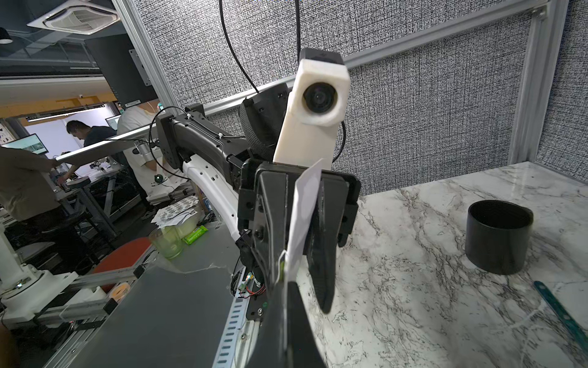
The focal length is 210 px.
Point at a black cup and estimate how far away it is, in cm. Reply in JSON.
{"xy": [499, 221], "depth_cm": 39.9}
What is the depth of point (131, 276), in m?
0.687
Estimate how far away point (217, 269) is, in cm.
61.9
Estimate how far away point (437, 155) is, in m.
0.705
